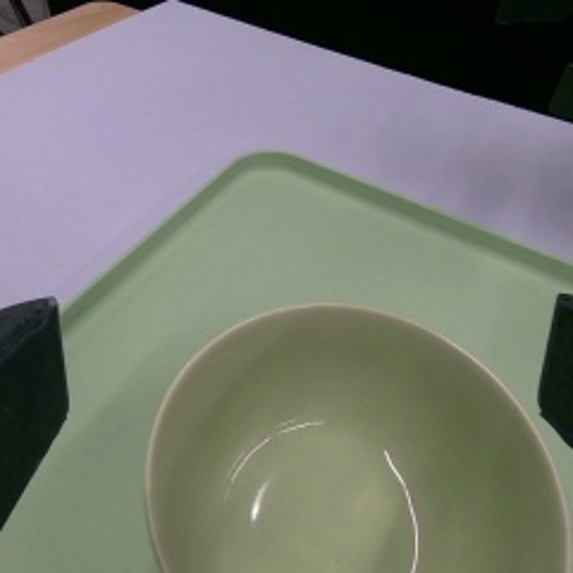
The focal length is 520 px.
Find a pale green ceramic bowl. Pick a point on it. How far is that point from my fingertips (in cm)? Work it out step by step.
Where the fingertips would meet: pixel (292, 321), depth ≈ 11.4 cm
Pale green ceramic bowl: pixel (356, 450), depth ≈ 22.2 cm
Forward = object depth - fingertip depth = 22.2 - 11.4 = 10.8 cm
Right of the fingertips ≈ 3.7 cm
Down from the fingertips ≈ 6.3 cm
Distance = sqrt(forward^2 + right^2 + down^2) = sqrt(10.8^2 + 3.7^2 + 6.3^2) = 13.0 cm
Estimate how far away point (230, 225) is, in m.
0.315
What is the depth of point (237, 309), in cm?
27.1
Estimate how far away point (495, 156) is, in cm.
39.9
